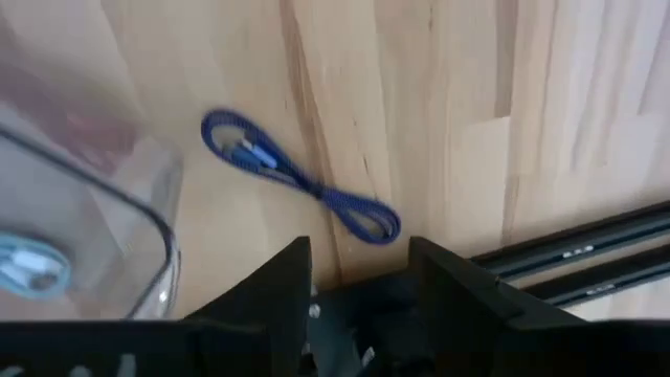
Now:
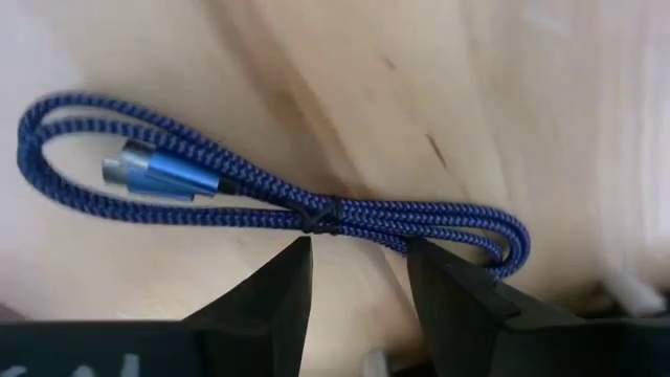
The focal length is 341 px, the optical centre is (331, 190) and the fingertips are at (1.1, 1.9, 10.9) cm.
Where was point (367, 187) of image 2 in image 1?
[332, 175]
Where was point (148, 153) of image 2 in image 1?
[253, 143]
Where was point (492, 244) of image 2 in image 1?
[385, 224]
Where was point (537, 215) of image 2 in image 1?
[403, 206]
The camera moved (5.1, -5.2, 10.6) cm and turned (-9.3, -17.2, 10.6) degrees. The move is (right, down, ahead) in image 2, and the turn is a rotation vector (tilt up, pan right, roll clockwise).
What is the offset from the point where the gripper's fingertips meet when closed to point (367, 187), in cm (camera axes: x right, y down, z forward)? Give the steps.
Match in image 1: (332, 175)
Lens distortion: small
Without the rotation = (332, 175) rotated by (9.3, 17.2, -10.6) degrees = (430, 107)
Shift in y = 107 - 187 = -80 px
Pixels from centre = 107 - 190 = -83 px
Depth = (focal length × move down - pixels from centre × move ahead) / shift = (341 × (-5.2) - (-83) × 10.6) / (-80) = (-1773.2 - (-879.8)) / (-80) = -893.4 / (-80) = 11.2 cm
Right of the camera = (x - centre x) × depth / focal length = (367 - 331) × 11.2 / 341 = 1.2 cm
Down from the camera = (y - centre y) × depth / focal length = (187 - 190) × 11.2 / 341 = -0.1 cm
From the fingertips = (right, down, depth) - fingertips = (1.2, -0.1, 11.2) - (1.1, 1.9, 10.9) = (0.1, -2.0, 0.3) cm
Between the fingers? maybe
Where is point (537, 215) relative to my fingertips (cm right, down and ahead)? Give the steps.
Match in image 1: (403, 206)
Lens distortion: small
Without the rotation = (403, 206) rotated by (9.3, 17.2, -10.6) degrees = (518, 123)
Shift in y = 123 - 215 = -92 px
Pixels from centre = 123 - 190 = -67 px
Depth = (focal length × move down - pixels from centre × move ahead) / shift = (341 × (-5.2) - (-67) × 10.6) / (-92) = (-1773.2 - (-710.2)) / (-92) = -1063 / (-92) = 11.6 cm
Right of the camera = (x - centre x) × depth / focal length = (537 - 331) × 11.6 / 341 = 7.0 cm
Down from the camera = (y - centre y) × depth / focal length = (215 - 190) × 11.6 / 341 = 0.9 cm
From the fingertips = (right, down, depth) - fingertips = (7.0, 0.9, 11.6) - (1.1, 1.9, 10.9) = (5.9, -1.0, 0.7) cm
Between the fingers? no
